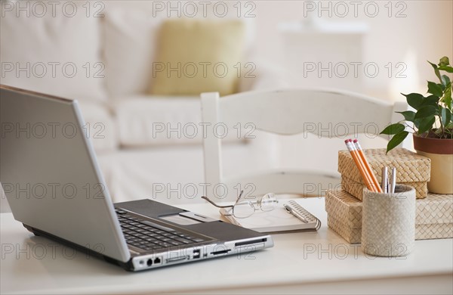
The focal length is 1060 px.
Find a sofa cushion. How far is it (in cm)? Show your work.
Pixel: (164, 121)
Edge pixels: (116, 116), (244, 133)
Apparent size = sqrt((244 - 116)**2 + (133 - 116)**2) = 129 px
Real size ~ 57.7 cm
Depth = focal length * real size / apparent size = 1060 * 57.7 / 129 = 474.1 cm
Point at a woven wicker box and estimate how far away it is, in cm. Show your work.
Pixel: (425, 215)
Edge pixels: (327, 212), (452, 217)
Apparent size = sqrt((452 - 327)**2 + (217 - 212)**2) = 125 px
Real size ~ 23.4 cm
Depth = focal length * real size / apparent size = 1060 * 23.4 / 125 = 198.4 cm
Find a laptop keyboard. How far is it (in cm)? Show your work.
Pixel: (152, 234)
Edge pixels: (121, 226), (206, 240)
Apparent size = sqrt((206 - 121)**2 + (240 - 226)**2) = 86 px
Real size ~ 15.6 cm
Depth = focal length * real size / apparent size = 1060 * 15.6 / 86 = 192.3 cm
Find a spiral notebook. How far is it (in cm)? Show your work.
Pixel: (276, 218)
Edge pixels: (222, 215), (320, 221)
Apparent size = sqrt((320 - 222)**2 + (221 - 215)**2) = 98 px
Real size ~ 19.2 cm
Depth = focal length * real size / apparent size = 1060 * 19.2 / 98 = 207.7 cm
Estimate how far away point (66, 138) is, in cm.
169.7
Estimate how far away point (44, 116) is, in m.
1.727
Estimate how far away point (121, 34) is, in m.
5.332
